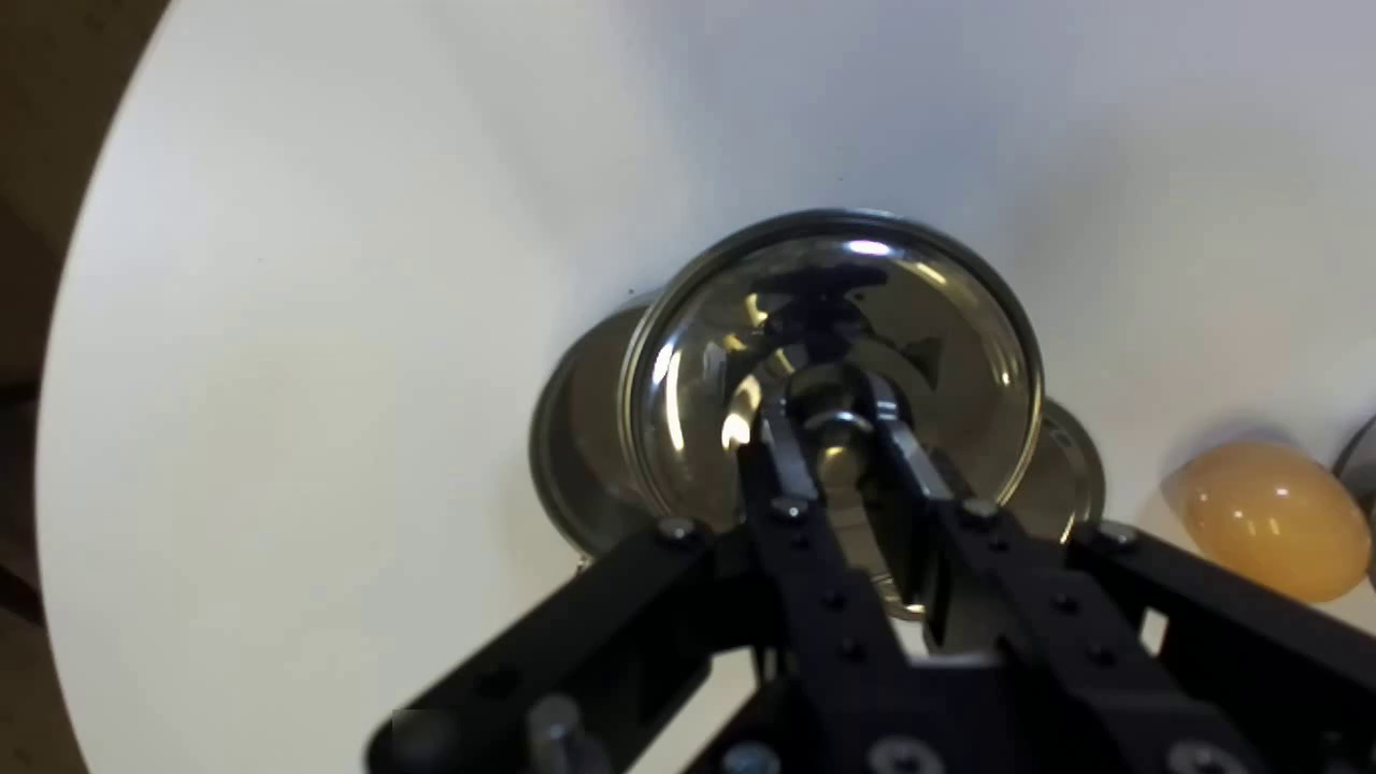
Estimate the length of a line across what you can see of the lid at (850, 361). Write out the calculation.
Real size: about 9.9 cm
Endpoints: (621, 384), (1035, 343)
Apparent size = sqrt((1035 - 621)^2 + (384 - 343)^2) = 416 px
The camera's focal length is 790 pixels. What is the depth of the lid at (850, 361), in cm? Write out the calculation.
Depth = focal length * real size / apparent size = 790 * 9.9 / 416 = 18.8 cm
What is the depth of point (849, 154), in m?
0.241
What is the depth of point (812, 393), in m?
0.176
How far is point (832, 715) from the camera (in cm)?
7.8
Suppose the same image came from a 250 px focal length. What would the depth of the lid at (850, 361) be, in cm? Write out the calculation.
Depth = focal length * real size / apparent size = 250 * 9.9 / 416 = 5.9 cm
